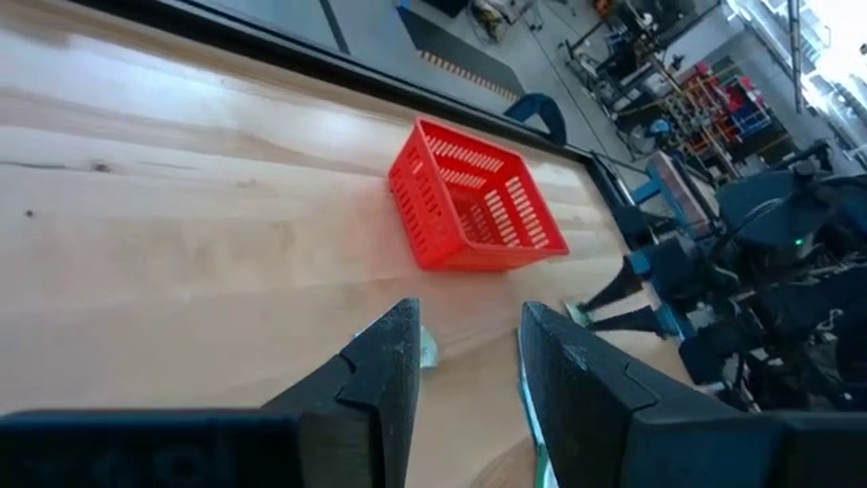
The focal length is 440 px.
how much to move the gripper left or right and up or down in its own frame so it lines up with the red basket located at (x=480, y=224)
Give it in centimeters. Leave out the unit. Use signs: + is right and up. 3.0, -6.7
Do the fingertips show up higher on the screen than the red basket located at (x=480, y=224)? no
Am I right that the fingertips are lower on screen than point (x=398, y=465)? no
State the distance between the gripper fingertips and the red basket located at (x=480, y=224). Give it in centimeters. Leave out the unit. 31.7
